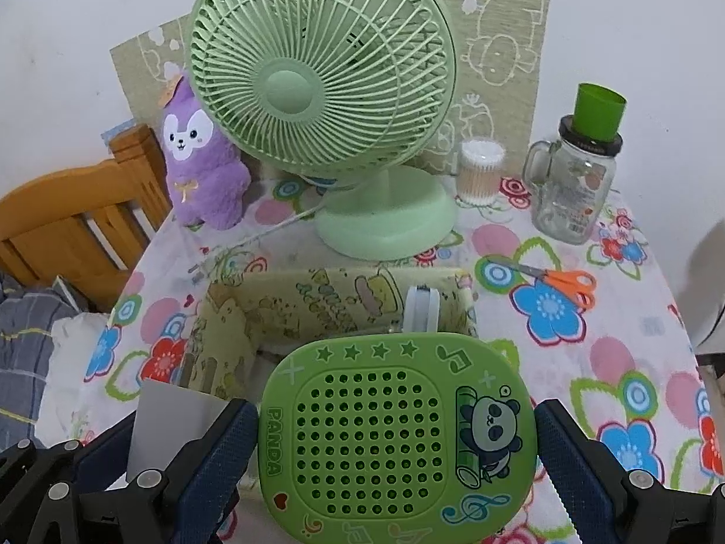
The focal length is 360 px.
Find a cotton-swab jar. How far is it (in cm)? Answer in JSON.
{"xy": [481, 173], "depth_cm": 40.4}
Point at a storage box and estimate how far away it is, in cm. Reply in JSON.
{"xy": [229, 337], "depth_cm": 26.6}
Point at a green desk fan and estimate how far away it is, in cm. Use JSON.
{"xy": [329, 103], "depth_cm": 21.2}
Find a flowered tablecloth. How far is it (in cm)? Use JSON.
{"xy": [604, 349], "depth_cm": 31.1}
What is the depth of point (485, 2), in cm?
29.6
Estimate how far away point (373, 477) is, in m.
0.10
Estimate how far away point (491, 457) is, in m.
0.10
